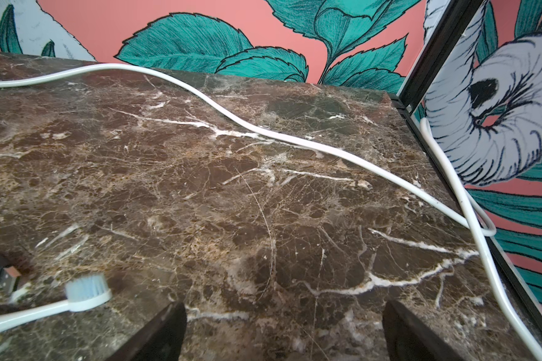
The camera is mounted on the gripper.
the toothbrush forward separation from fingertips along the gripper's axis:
0.036 meters
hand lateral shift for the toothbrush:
0.135 meters left
